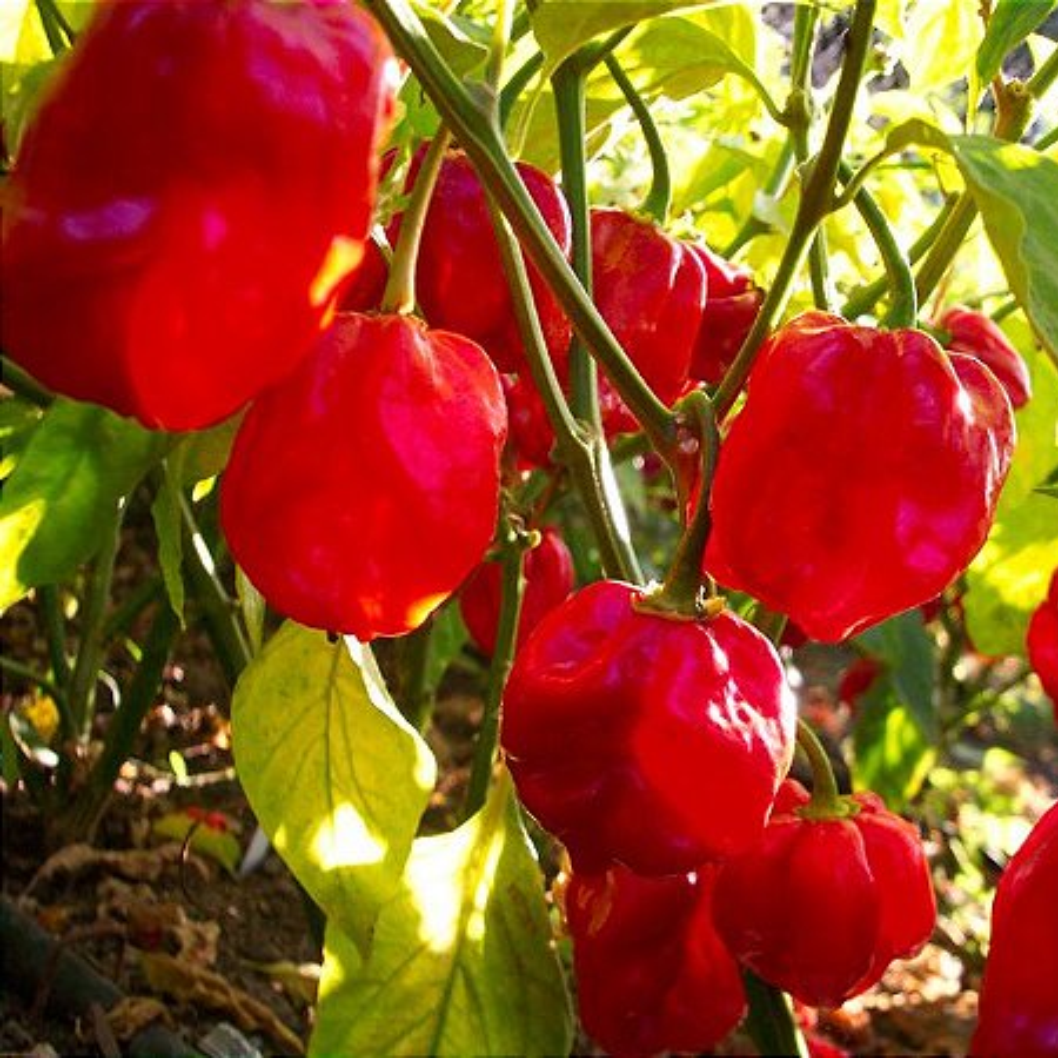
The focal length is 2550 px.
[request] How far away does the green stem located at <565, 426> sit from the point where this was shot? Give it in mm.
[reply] 412 millimetres
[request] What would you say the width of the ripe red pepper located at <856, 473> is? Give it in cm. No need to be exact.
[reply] 5 centimetres
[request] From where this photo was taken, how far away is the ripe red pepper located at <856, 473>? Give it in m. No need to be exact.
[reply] 0.39 metres
